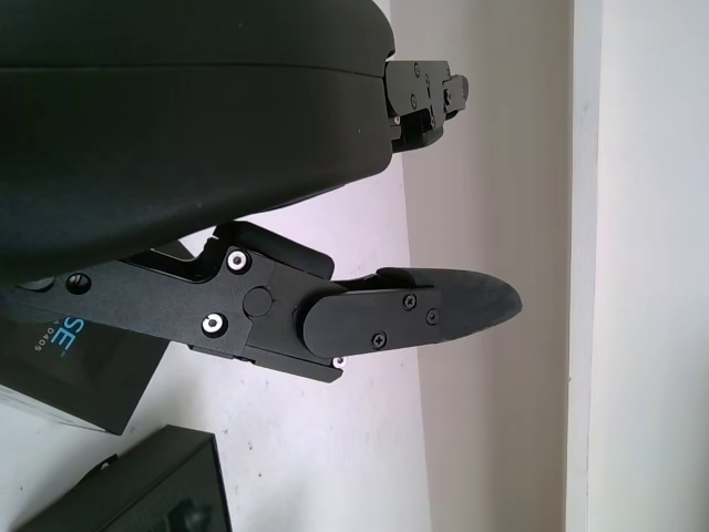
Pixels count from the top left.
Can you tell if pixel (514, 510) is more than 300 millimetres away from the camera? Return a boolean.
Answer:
true
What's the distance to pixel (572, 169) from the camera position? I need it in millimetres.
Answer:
544 millimetres
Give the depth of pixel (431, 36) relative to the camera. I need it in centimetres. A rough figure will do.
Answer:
57 centimetres
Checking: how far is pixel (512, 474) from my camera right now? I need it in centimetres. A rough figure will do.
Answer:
71 centimetres
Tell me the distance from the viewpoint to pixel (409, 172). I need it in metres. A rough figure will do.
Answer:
0.63 metres
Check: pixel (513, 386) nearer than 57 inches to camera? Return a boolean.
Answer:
true
